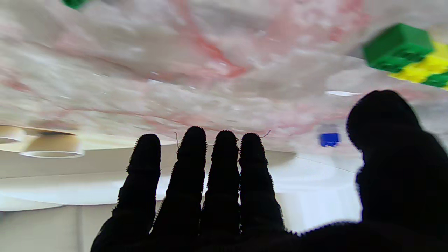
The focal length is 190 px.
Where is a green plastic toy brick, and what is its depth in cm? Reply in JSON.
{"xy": [400, 47], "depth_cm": 14.0}
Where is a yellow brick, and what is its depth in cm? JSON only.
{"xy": [434, 63], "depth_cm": 15.2}
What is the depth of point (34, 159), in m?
0.41
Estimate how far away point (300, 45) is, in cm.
17.1
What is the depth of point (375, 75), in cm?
20.8
